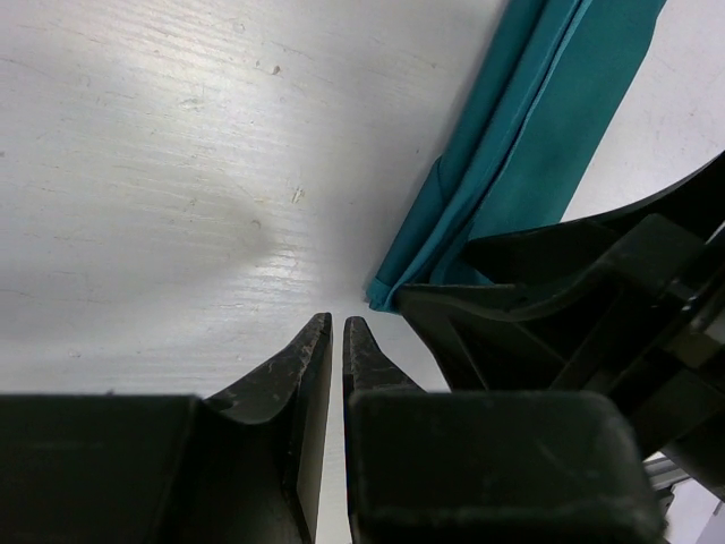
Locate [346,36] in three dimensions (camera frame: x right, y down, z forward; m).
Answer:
(-0.003, -0.088, 0.162)

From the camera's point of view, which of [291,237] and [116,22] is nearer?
[116,22]

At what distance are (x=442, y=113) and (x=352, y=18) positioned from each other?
2.18 inches

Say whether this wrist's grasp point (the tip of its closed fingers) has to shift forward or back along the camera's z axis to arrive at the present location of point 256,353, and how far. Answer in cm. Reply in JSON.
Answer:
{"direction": "forward", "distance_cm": 4.2}

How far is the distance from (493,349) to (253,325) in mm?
96

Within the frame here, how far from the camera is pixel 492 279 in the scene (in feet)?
0.704

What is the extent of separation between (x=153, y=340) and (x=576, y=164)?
218 mm

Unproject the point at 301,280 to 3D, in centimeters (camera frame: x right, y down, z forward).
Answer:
(-2.2, 0.2, 19.0)

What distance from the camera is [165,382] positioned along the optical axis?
177 mm

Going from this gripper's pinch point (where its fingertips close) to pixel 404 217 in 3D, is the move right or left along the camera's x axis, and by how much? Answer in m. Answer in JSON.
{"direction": "right", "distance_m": 0.029}

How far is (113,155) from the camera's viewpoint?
0.464ft

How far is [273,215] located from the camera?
0.174 meters

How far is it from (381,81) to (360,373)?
127 mm

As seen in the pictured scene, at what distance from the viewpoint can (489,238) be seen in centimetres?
20.5

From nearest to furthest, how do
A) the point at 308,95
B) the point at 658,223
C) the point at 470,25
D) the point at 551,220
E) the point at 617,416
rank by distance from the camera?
the point at 617,416, the point at 658,223, the point at 308,95, the point at 470,25, the point at 551,220

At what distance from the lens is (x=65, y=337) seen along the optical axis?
0.504 feet

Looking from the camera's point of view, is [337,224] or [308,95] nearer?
[308,95]

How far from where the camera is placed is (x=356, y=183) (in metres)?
0.185

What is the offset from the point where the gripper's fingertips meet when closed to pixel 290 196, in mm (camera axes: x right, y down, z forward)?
(-19, -48, 25)

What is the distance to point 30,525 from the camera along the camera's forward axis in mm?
30

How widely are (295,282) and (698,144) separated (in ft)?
0.953

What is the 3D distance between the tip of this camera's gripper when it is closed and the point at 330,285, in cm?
5.0

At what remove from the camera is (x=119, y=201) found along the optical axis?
0.147 m

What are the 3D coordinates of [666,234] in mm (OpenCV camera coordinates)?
(65, -9, 91)

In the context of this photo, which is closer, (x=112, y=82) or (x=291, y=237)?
(x=112, y=82)

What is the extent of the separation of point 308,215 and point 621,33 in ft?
0.588

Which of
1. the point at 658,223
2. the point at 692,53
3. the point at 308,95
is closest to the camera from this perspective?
the point at 658,223
